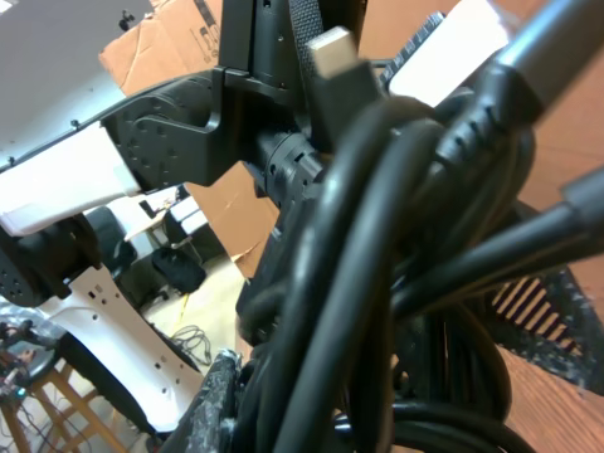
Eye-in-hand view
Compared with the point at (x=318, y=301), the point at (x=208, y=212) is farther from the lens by 0.91 meters.
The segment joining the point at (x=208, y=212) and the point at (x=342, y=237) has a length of 0.94 meters.
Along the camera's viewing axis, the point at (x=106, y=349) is 0.41 meters out.
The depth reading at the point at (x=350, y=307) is 0.06 meters.
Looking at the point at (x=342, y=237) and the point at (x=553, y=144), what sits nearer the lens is the point at (x=342, y=237).
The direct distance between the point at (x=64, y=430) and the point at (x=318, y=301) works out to 2.43 meters.
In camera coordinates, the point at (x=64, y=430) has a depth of 1.94 meters.
